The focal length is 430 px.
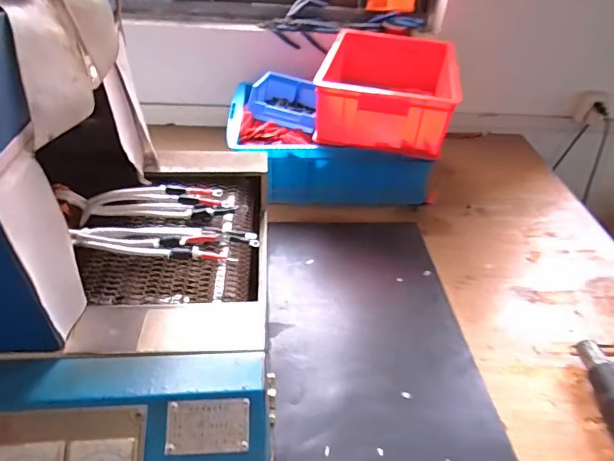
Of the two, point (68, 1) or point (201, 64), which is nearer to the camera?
point (68, 1)

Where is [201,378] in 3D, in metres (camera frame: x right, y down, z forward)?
(-0.113, 0.160, 0.461)

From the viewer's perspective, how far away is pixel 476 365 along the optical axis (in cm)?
77.3

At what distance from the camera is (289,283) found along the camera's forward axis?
884 millimetres

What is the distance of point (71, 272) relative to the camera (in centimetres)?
49.1

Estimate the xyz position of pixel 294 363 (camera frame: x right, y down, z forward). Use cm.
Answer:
(-2.1, 23.1, 74.4)

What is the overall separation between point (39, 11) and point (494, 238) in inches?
39.13

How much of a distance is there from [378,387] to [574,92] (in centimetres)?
125.9

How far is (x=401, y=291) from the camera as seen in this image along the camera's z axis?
0.891 metres

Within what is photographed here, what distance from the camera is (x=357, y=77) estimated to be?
4.078 feet

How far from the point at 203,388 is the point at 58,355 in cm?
16.8

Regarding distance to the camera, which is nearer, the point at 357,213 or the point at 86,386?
the point at 86,386

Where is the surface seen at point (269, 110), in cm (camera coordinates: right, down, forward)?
(-9.4, -30.3, 108.3)

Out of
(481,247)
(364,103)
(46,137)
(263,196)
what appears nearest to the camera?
(46,137)

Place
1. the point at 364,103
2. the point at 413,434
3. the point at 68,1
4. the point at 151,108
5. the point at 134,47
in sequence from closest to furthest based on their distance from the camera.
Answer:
1. the point at 68,1
2. the point at 413,434
3. the point at 364,103
4. the point at 134,47
5. the point at 151,108

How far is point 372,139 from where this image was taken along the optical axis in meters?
0.977

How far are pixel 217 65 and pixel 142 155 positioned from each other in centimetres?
63.2

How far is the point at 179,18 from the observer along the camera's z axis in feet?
4.140

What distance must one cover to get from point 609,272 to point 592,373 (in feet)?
1.090

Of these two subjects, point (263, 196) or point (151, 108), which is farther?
point (151, 108)

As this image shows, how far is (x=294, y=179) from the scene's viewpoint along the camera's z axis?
41.14 inches

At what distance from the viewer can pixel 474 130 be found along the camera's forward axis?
4.919 ft

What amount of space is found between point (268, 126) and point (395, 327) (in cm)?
57.3
